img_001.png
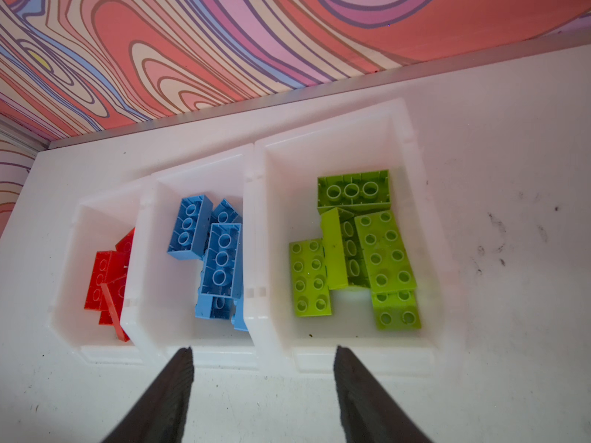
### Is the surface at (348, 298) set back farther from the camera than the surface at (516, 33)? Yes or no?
No.

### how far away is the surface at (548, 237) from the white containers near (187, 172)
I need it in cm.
30.0 cm.

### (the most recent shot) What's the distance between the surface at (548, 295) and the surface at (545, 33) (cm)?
24.8 cm.

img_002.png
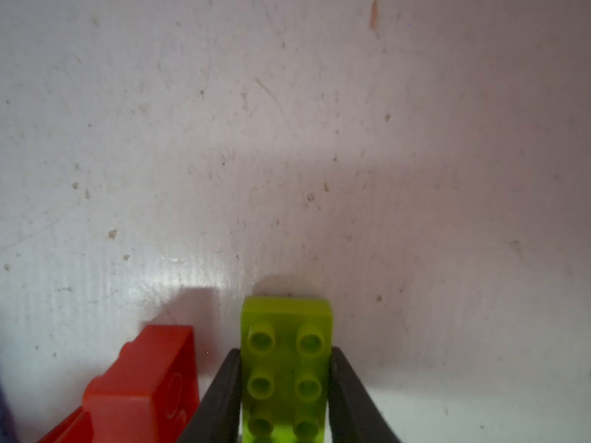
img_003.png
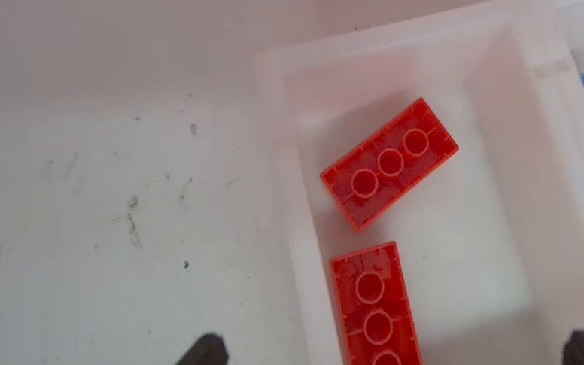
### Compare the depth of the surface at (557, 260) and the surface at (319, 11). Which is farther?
The surface at (319, 11).

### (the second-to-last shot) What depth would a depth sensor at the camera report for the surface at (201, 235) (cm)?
9.1 cm.

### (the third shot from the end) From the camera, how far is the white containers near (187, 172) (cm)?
23.4 cm.

